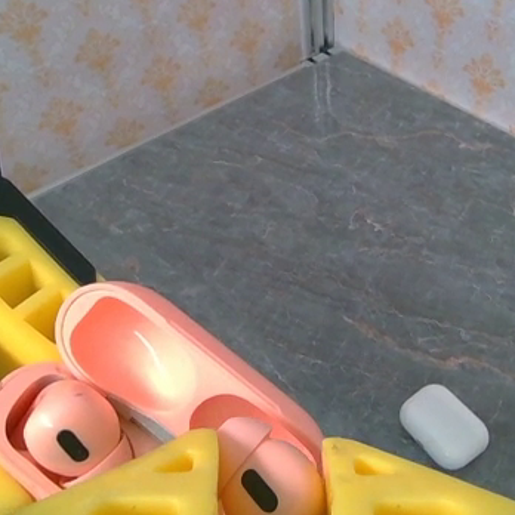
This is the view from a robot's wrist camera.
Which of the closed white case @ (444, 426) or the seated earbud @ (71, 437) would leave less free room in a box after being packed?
The closed white case.
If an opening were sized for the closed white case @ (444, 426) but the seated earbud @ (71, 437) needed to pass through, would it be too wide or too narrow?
Too wide.
